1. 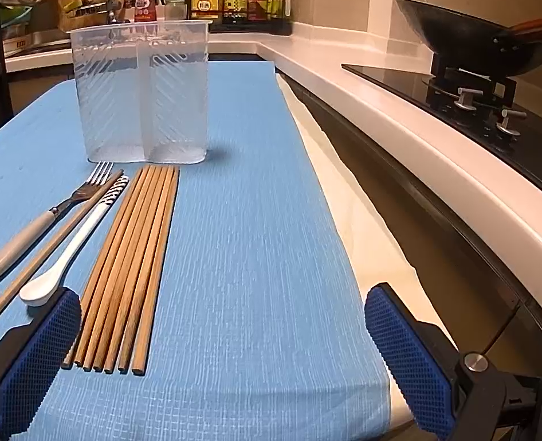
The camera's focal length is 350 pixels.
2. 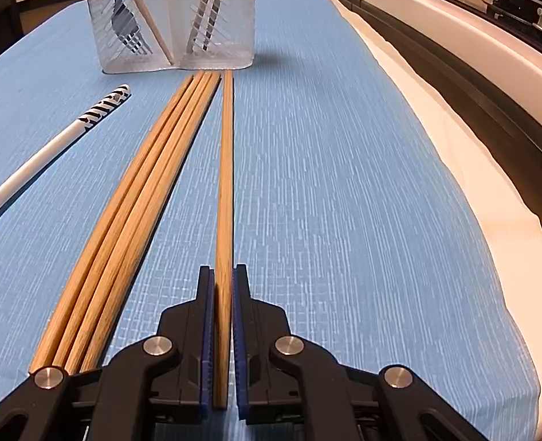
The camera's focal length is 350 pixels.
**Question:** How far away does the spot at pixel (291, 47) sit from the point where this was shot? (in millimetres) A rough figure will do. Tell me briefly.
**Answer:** The spot at pixel (291, 47) sits about 319 mm away.

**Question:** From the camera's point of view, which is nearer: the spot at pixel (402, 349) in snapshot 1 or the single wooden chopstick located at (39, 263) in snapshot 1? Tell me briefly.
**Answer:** The spot at pixel (402, 349) in snapshot 1 is closer.

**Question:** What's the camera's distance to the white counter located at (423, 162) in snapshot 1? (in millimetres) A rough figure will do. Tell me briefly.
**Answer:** Estimated at 337 mm.

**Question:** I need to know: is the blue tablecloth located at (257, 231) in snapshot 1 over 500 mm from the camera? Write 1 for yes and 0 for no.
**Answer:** 0

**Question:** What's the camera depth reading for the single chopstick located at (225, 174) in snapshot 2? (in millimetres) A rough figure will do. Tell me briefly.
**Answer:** Approximately 178 mm.

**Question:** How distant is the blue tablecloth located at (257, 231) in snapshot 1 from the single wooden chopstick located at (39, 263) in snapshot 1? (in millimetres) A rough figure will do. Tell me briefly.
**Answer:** Roughly 173 mm in a straight line.

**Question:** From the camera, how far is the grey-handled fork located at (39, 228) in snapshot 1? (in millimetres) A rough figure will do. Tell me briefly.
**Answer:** It's 243 mm away.

